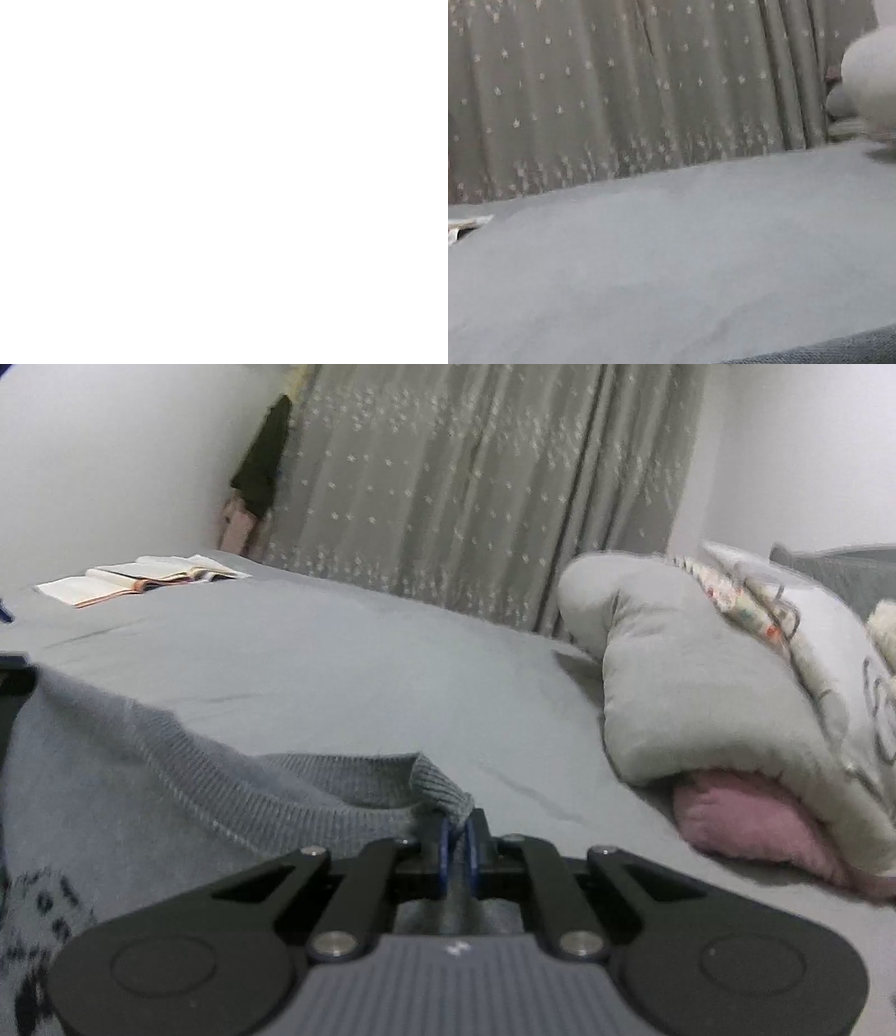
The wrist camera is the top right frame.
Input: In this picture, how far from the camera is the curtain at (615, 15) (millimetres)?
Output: From the viewpoint of this photo, the curtain at (615, 15) is 2217 mm away.
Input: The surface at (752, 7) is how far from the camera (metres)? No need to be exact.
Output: The surface at (752, 7) appears at a camera distance of 2.21 m.
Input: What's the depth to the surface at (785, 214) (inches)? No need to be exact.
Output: Relative to the camera, the surface at (785, 214) sits at a depth of 28 in.
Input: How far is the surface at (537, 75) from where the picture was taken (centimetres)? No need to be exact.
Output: The camera is separated from the surface at (537, 75) by 227 cm.
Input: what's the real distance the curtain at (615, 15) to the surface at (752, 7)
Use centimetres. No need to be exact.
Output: Taking depth into account, the curtain at (615, 15) and the surface at (752, 7) are 65 cm apart.
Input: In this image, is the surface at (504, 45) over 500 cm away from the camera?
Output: no
